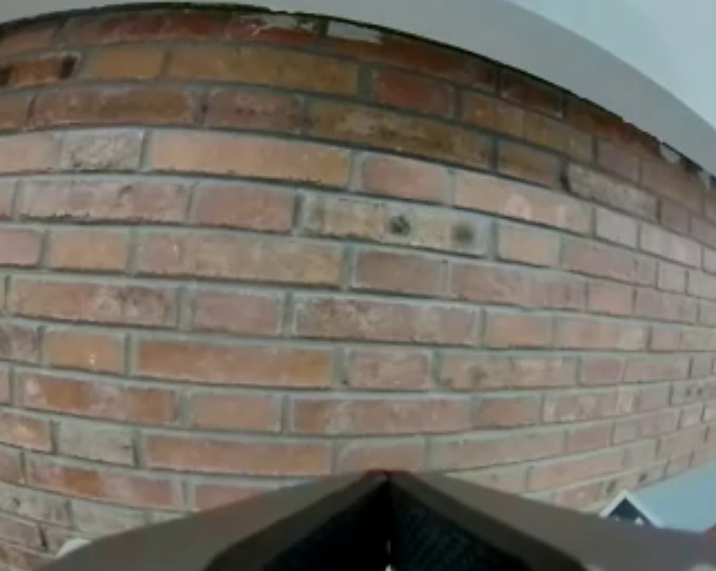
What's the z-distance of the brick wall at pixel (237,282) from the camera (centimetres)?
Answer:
36.6
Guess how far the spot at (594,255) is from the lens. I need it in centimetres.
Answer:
44.6
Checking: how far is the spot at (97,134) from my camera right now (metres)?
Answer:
0.335
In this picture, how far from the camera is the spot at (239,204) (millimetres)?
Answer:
365
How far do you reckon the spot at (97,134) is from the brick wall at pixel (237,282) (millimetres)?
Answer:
252
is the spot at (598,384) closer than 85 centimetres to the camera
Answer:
yep
